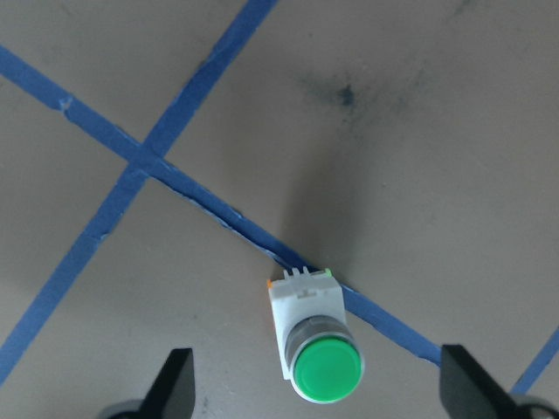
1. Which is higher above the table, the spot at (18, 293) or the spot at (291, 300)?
The spot at (291, 300)
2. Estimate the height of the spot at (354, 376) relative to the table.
2.4 in
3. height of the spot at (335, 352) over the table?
2.4 in
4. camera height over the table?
7.5 in
